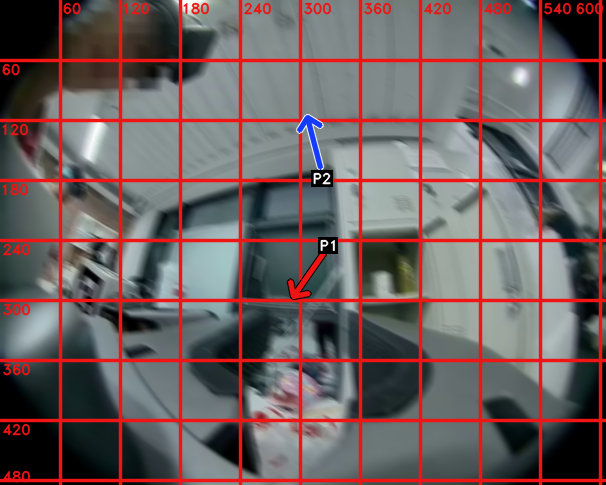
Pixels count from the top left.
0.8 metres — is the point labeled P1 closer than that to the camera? no
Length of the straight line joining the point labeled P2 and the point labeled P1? roughly 1.94 metres
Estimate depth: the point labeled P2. roughly 1.33 metres
